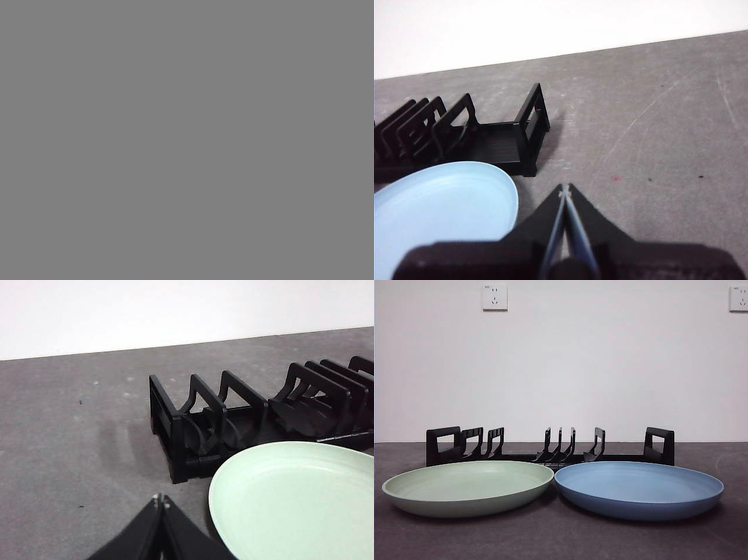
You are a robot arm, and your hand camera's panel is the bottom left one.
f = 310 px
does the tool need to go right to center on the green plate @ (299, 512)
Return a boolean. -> True
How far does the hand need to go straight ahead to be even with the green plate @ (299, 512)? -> 12.8 centimeters.
